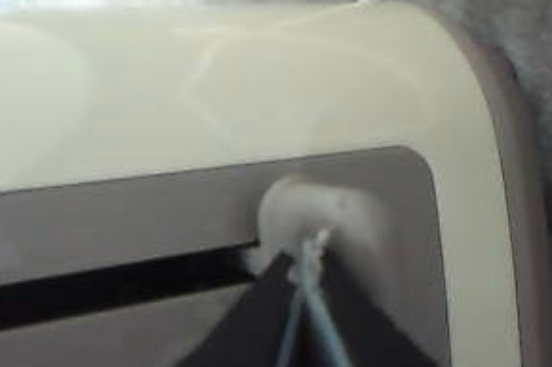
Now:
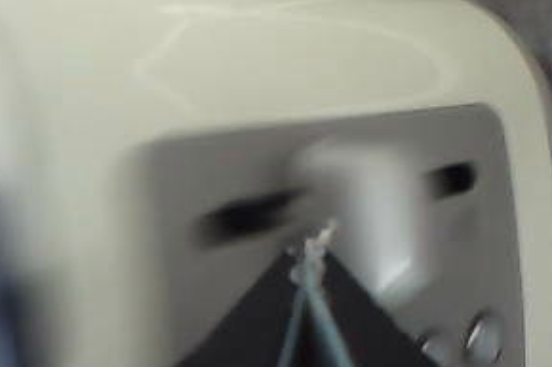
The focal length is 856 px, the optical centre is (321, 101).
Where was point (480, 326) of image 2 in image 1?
out of view
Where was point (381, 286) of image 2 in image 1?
hidden
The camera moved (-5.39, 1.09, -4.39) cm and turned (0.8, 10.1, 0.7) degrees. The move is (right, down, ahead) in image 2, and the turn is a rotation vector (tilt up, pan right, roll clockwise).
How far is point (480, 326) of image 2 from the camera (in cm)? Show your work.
Same point in image 1: out of view, so can't triangulate
Estimated depth: about 21.8 cm
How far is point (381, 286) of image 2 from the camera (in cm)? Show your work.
Same point in image 1: hidden, so can't triangulate
Estimated depth: about 19.4 cm
